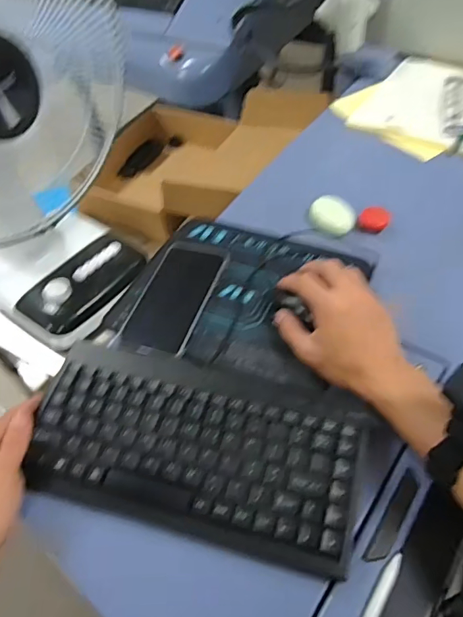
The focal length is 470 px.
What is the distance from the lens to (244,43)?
4.687 ft

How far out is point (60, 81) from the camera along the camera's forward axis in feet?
2.416

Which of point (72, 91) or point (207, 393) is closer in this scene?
point (207, 393)

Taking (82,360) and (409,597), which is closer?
(409,597)

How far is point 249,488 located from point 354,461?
89 mm

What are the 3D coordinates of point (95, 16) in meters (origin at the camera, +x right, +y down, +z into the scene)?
(-0.204, -0.434, 0.728)

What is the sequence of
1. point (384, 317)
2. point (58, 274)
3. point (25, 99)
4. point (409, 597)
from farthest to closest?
point (58, 274)
point (25, 99)
point (384, 317)
point (409, 597)

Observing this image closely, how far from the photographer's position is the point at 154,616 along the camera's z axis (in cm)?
31.7

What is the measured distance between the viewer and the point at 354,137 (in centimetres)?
73.4

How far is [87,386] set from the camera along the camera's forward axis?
436 millimetres

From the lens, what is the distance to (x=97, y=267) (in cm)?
91.4

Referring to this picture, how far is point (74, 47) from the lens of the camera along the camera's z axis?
726 millimetres

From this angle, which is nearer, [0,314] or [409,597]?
[409,597]

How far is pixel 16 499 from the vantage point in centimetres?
36.0

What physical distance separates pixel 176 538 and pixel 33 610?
407 millimetres

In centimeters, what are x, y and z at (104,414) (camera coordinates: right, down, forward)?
(-11.6, 9.7, 41.9)

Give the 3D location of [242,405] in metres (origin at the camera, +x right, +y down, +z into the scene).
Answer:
(0.010, 0.087, 0.410)

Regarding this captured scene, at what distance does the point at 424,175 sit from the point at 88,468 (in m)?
0.583

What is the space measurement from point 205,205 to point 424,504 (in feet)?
2.474

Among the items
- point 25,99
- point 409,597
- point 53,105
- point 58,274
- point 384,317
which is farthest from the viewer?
point 58,274

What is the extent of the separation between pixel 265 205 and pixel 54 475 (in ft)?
1.468

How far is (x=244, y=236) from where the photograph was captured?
1.963 ft

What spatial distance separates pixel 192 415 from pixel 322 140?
50.7 cm
